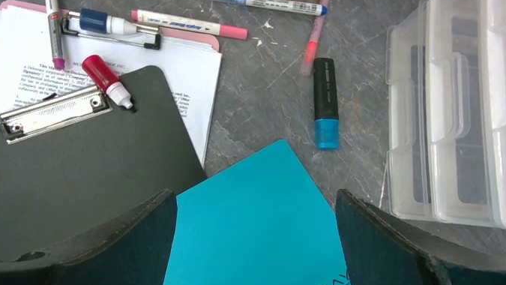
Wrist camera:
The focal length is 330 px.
In this wrist-cam shot, is the black clipboard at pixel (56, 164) on the left or the right side of the fingers? Answer: left
Still short of the black clipboard after the jaws advance 21 cm straight ahead? Reply YES or NO. Answer: NO
Which one's closer to my fingers, the teal notebook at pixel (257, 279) or the blue highlighter at pixel (325, 99)? Answer: the teal notebook
